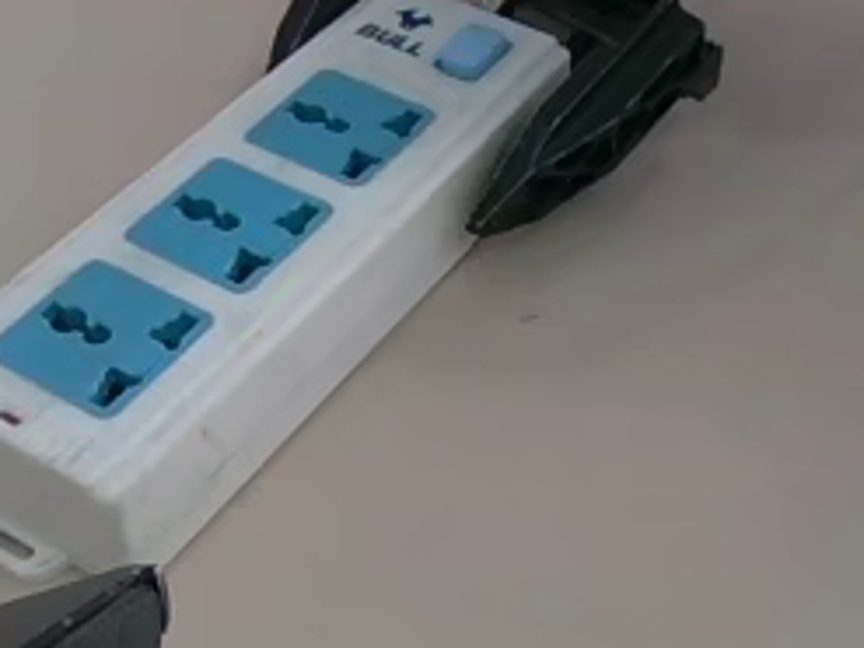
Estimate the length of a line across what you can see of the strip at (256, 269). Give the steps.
True size ≈ 6.5 cm
Edges: (157, 166), (351, 368)
Apparent size = sqrt((351 - 157)^2 + (368 - 166)^2) = 280 px
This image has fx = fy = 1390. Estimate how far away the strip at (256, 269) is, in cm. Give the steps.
Depth = focal length * true size / apparent size = 1390 * 6.5 / 280 = 32.3 cm
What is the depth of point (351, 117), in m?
0.322
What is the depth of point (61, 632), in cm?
8.6
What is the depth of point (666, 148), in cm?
36.3
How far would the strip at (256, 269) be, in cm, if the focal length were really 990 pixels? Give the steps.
Depth = focal length * true size / apparent size = 990 * 6.5 / 280 = 23.0 cm
